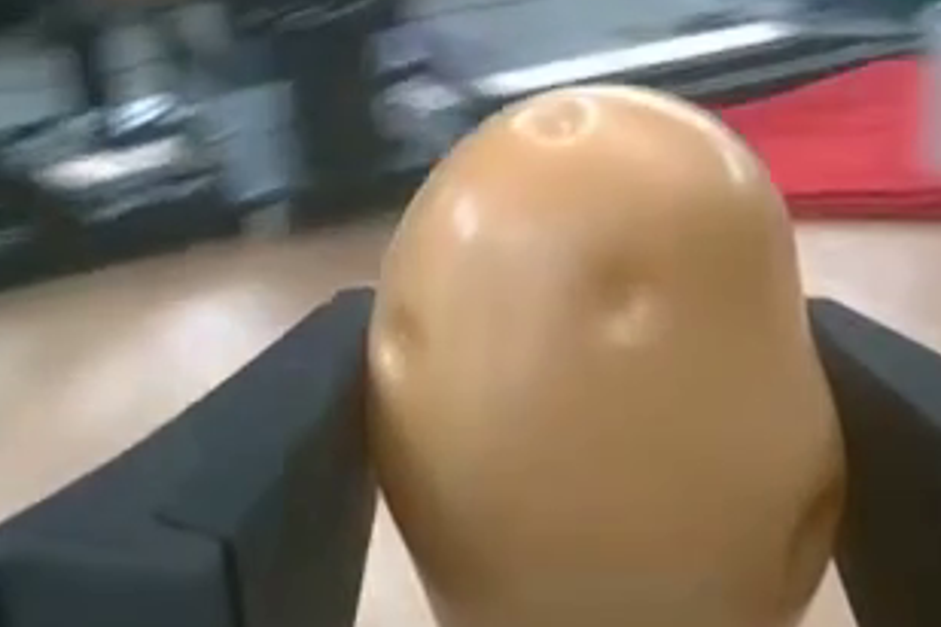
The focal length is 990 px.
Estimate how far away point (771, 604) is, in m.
0.09
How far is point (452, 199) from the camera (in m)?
0.09
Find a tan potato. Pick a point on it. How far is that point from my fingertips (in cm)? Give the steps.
Where the fingertips would meet: pixel (571, 355), depth ≈ 10.9 cm
Tan potato: pixel (610, 442), depth ≈ 8.0 cm
Ahead = object depth - fingertip depth = 8.0 - 10.9 = -2.9 cm
Right of the fingertips ≈ 0.0 cm
Down from the fingertips ≈ 0.2 cm
Total distance = √(ahead² + right² + down²) = √((-2.9)² + 0.0² + 0.2²) = 2.9 cm
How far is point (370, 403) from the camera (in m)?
0.09
